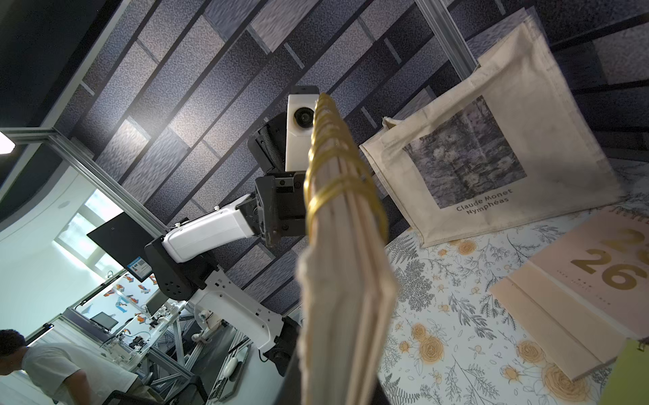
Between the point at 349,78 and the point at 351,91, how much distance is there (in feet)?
0.11

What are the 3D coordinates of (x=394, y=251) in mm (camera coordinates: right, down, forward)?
(199, 132, 676)

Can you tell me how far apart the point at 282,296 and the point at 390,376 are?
535 mm

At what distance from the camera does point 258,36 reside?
0.60 meters

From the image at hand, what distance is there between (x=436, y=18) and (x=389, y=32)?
116mm

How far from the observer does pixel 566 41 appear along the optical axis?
0.40m

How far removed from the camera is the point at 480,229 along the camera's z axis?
506 millimetres

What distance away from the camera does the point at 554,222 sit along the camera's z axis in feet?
1.34

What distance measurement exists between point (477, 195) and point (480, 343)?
261 millimetres

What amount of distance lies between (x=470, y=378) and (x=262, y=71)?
2.488 feet

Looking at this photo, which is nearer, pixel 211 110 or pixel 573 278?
pixel 573 278

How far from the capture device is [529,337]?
1.055 ft

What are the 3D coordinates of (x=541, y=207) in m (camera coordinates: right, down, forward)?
(0.407, 0.005, 0.431)

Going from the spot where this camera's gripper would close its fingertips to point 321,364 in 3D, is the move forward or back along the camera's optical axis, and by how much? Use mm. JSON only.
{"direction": "back", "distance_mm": 42}

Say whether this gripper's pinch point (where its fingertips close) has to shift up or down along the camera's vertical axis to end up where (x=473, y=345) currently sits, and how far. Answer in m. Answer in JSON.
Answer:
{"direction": "down", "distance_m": 0.161}

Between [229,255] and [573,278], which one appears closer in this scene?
[573,278]

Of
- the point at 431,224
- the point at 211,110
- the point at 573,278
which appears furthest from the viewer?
the point at 211,110

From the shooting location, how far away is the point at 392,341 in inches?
18.50

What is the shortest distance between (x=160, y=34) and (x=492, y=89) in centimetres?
79.2

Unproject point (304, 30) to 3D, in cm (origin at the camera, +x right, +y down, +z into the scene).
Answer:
(-6.2, -42.7, 59.9)

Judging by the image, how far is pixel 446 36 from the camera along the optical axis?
0.59 metres

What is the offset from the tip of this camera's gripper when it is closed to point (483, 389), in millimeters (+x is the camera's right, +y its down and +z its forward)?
(216, 190, 220)

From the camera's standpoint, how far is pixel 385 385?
415mm

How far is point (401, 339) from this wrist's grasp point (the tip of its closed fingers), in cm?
44.3

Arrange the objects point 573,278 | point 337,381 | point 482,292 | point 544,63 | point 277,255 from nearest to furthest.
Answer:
point 337,381, point 573,278, point 544,63, point 482,292, point 277,255

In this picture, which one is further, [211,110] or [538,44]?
[211,110]

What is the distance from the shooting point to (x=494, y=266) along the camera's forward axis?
1.403ft
